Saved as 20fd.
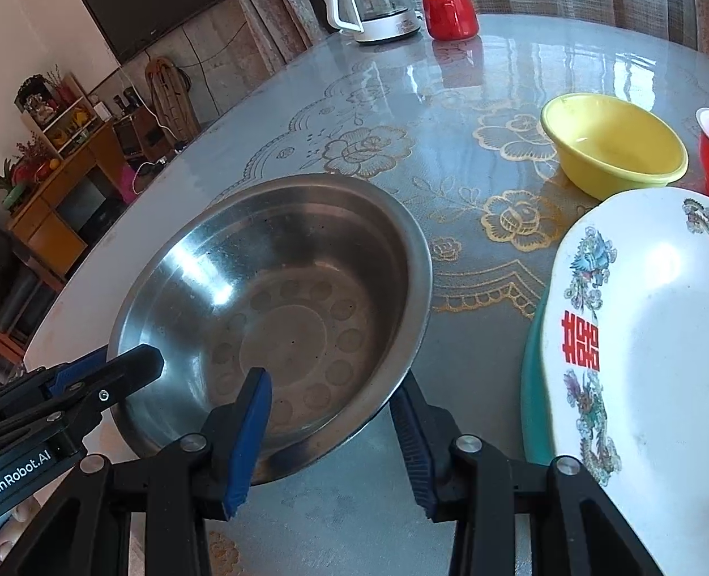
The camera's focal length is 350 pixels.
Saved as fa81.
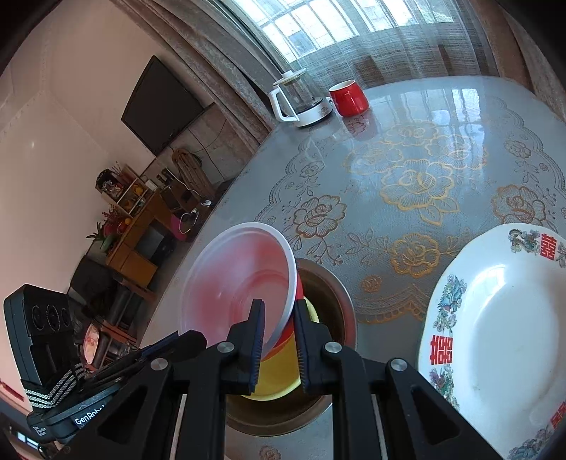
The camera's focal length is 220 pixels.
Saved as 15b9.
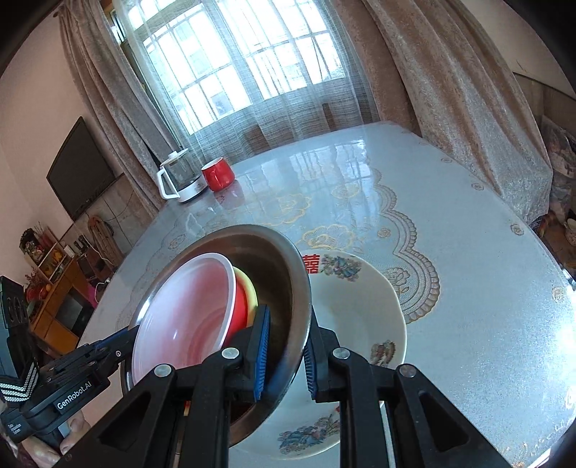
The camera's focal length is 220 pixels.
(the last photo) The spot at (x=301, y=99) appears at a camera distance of 85.8 centimetres.
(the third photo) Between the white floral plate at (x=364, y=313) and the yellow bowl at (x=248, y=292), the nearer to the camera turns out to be the yellow bowl.
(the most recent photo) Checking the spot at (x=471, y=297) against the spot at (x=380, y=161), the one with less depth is the spot at (x=471, y=297).
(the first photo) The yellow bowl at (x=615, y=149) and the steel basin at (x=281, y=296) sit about 27.8 centimetres from each other.
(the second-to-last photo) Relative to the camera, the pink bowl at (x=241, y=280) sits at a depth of 19.4 centimetres.
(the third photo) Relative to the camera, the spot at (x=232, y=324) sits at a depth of 10.6 centimetres.
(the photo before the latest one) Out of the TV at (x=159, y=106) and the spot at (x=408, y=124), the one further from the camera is the TV at (x=159, y=106).
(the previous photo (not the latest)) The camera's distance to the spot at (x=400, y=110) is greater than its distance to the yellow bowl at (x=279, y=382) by 21.4 centimetres.
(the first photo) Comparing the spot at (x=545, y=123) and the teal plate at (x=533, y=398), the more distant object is the spot at (x=545, y=123).
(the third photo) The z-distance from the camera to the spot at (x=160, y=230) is 63.6 centimetres.
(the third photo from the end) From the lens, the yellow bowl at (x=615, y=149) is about 20.5 centimetres away.
